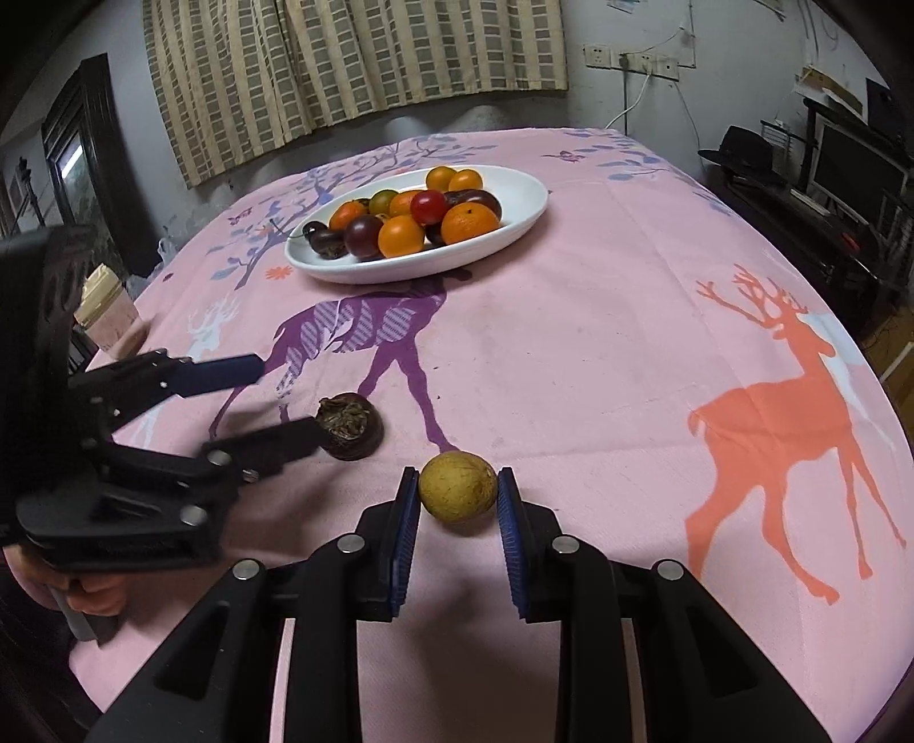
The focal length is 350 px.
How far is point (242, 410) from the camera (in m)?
0.206
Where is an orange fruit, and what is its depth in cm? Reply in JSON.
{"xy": [468, 220], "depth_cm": 23.4}
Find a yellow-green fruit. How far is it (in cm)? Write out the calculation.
Location: (458, 486)
Edges: (446, 452), (468, 519)
Span in the image = sqrt((468 - 446)^2 + (519 - 452)^2) = 71 px
Real span ≈ 2.3 cm
Distance = focal length * real span / span in the image = 350 * 2.3 / 71 = 11.3 cm
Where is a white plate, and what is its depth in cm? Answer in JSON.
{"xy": [521, 194], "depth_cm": 31.4}
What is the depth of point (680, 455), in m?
0.136
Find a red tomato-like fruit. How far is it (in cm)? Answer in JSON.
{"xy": [429, 207], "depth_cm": 24.2}
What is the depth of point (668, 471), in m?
0.133
